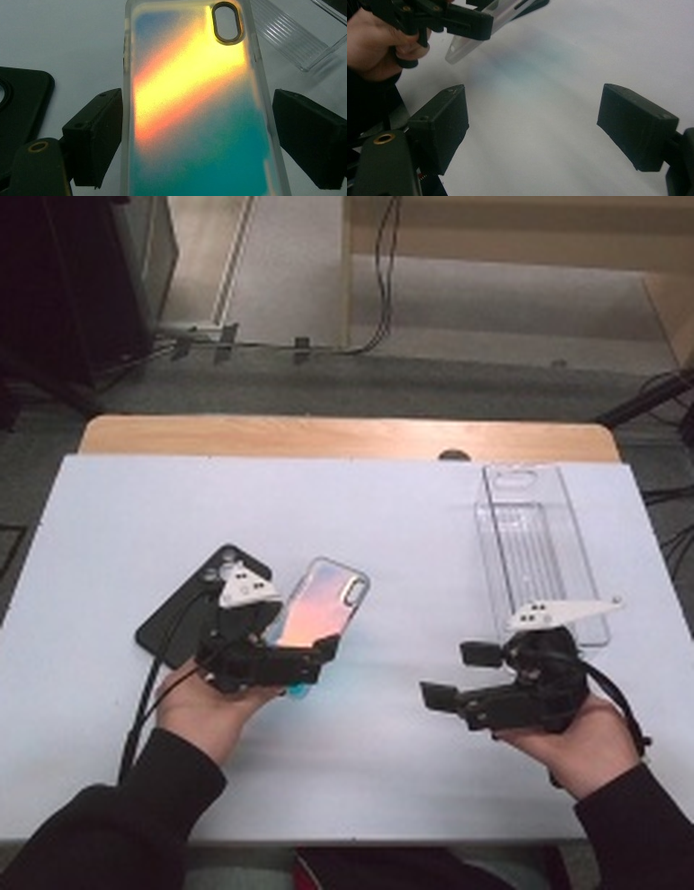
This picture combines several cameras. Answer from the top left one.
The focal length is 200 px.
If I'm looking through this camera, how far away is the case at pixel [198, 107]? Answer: Approximately 0.087 meters
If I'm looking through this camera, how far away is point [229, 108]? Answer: Approximately 0.086 meters
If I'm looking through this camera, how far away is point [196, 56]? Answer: Approximately 0.096 meters
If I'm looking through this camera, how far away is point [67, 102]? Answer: Approximately 0.175 meters
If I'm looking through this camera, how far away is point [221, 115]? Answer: Approximately 0.086 meters
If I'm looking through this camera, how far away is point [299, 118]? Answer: Approximately 0.077 meters
